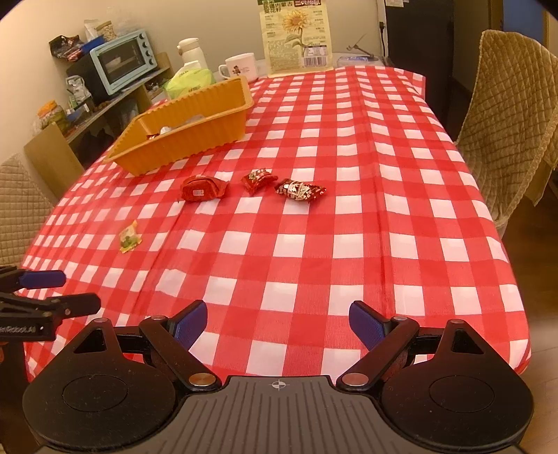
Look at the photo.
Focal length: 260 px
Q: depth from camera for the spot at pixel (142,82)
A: Roughly 106.5 cm.
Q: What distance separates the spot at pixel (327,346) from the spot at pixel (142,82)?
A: Roughly 149.1 cm.
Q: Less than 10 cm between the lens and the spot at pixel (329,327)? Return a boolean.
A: False
